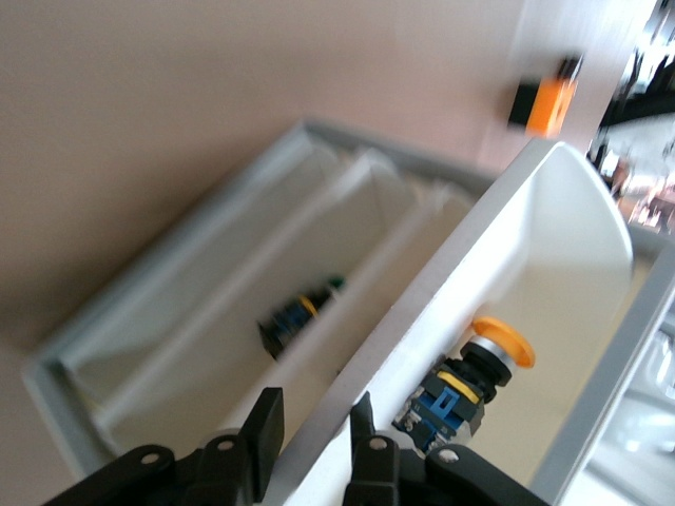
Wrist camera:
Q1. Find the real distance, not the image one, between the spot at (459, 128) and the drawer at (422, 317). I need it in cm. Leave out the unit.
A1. 47.7

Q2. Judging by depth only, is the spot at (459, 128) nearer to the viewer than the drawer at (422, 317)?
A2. No.

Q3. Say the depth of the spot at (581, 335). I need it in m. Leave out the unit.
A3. 0.247

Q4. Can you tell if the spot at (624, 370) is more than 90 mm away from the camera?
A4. Yes.

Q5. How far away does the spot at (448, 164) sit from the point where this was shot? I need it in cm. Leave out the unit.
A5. 27.2

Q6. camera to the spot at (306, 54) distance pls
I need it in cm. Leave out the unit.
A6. 32.9

